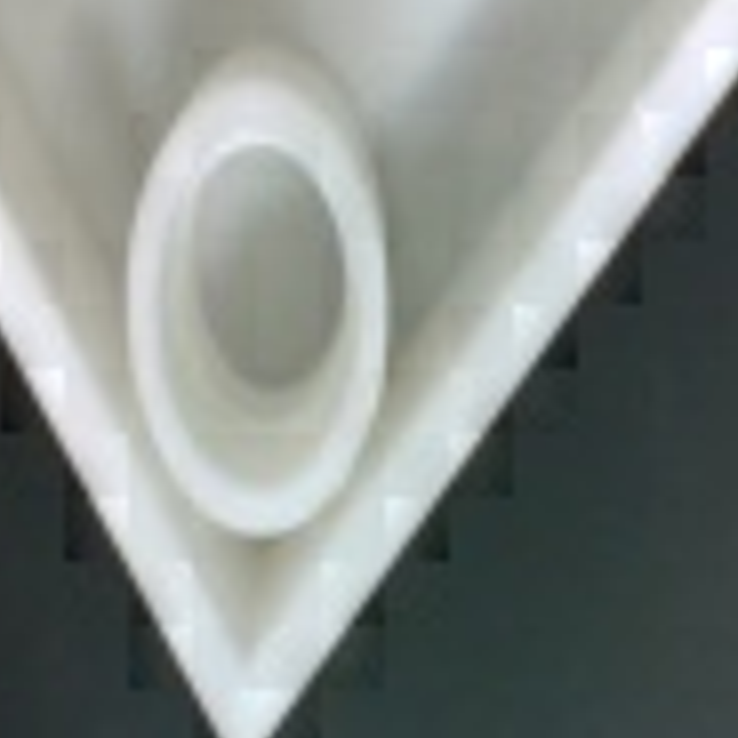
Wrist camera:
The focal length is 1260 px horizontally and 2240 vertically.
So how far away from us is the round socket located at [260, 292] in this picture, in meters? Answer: about 0.185 meters
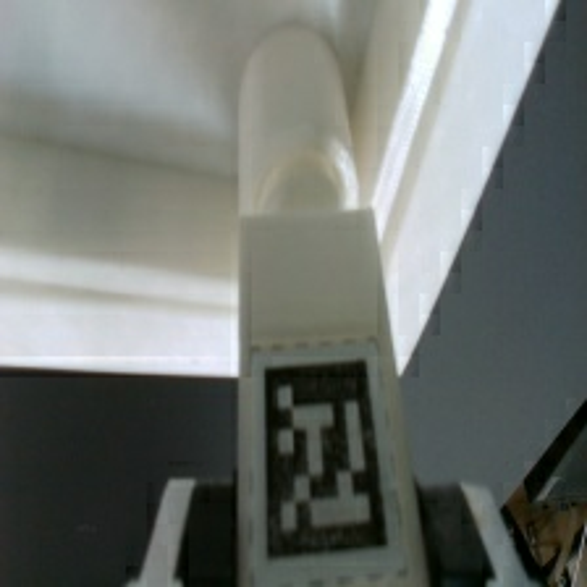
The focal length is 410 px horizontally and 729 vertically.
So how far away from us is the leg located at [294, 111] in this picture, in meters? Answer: about 0.103 meters
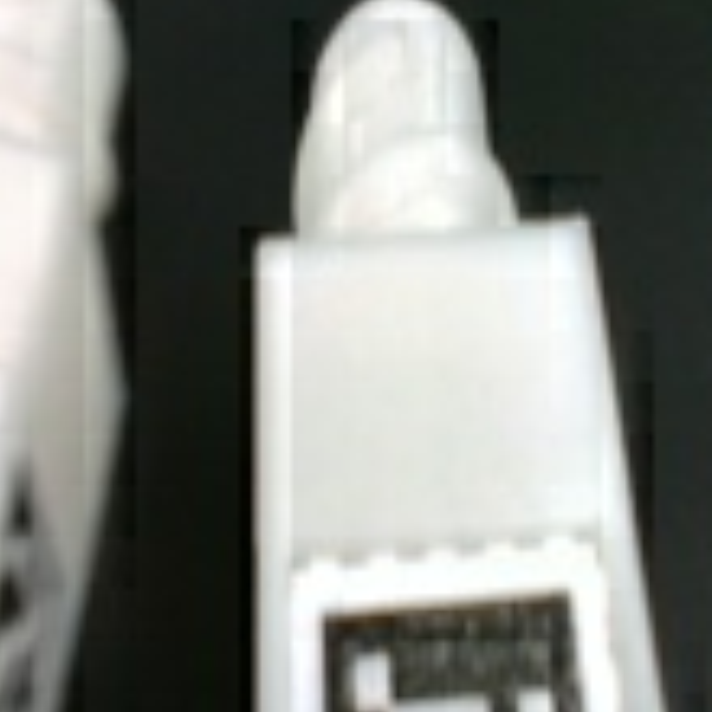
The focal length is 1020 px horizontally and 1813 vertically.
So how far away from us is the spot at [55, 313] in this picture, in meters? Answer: about 0.118 meters
